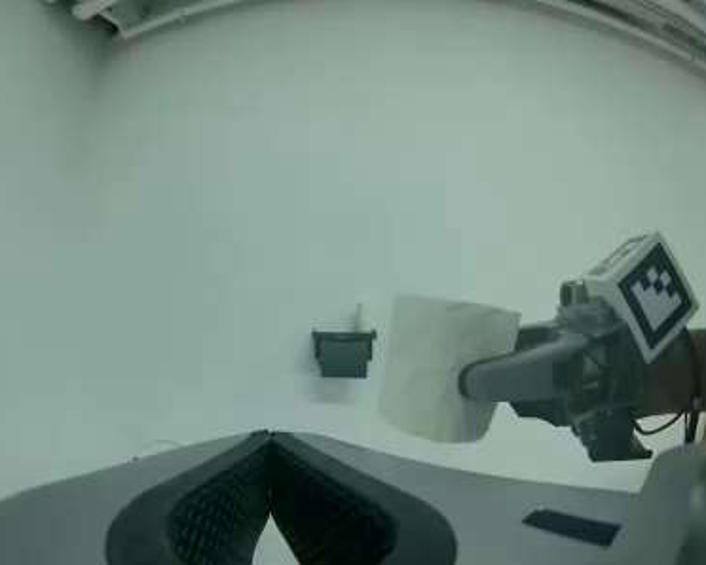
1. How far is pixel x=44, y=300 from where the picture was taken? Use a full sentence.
The depth at pixel x=44, y=300 is 700 millimetres.
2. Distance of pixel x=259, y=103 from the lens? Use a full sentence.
Along the camera's viewing axis, pixel x=259, y=103 is 988 millimetres out.
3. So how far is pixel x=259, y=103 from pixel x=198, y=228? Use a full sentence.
distance from pixel x=259, y=103 to pixel x=198, y=228 is roughly 557 millimetres
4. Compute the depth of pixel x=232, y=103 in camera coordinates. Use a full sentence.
In this image, the depth of pixel x=232, y=103 is roughly 982 millimetres.
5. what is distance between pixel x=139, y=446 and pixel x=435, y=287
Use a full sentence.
The straight-line distance between pixel x=139, y=446 and pixel x=435, y=287 is 1247 millimetres.
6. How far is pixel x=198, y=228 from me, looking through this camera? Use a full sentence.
The distance from the camera to pixel x=198, y=228 comes out to 914 millimetres.
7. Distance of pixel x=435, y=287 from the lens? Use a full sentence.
The distance between the lens and pixel x=435, y=287 is 957 millimetres.
